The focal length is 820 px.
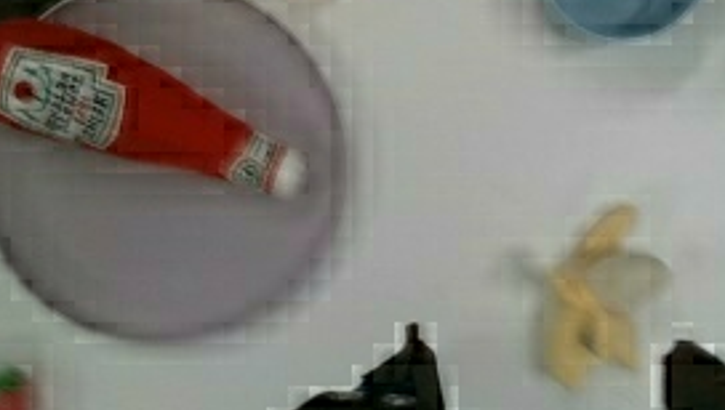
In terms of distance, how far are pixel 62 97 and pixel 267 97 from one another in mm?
135

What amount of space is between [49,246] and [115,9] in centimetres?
17.5

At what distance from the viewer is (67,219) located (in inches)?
23.21

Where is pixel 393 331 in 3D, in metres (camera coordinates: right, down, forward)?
(0.022, 0.090, 0.580)

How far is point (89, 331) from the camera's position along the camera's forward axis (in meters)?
0.589

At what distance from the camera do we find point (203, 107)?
56.1 cm

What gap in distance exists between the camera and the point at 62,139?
1.837 feet

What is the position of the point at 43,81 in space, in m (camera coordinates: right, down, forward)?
(-0.208, -0.081, 0.551)

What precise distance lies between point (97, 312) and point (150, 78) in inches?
6.65

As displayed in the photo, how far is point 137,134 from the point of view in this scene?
555 mm

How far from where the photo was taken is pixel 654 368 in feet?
1.874

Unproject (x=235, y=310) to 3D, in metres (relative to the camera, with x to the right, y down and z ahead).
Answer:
(-0.090, 0.075, 0.583)

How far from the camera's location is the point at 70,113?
55.2 cm

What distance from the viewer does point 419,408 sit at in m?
0.128

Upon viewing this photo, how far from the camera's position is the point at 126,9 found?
597 mm
